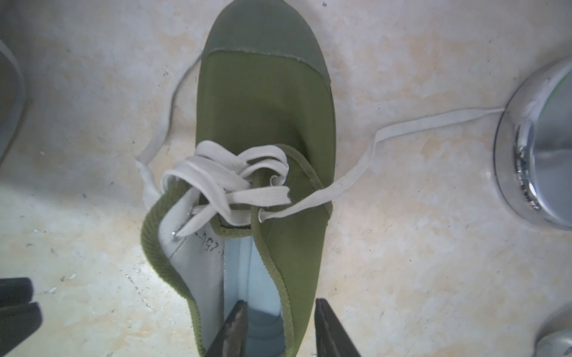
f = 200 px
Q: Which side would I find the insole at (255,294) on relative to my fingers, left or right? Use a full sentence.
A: The insole at (255,294) is positioned to the gripper's left.
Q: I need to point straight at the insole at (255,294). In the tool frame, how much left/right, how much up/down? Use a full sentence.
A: The alignment correction needed for the insole at (255,294) in the gripper's own frame is 0.9 in to the left and 2.2 in down.
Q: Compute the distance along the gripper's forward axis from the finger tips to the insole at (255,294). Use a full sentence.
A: Depth-wise, along the approach, the insole at (255,294) lies in front of the fingers by 1.8 in.
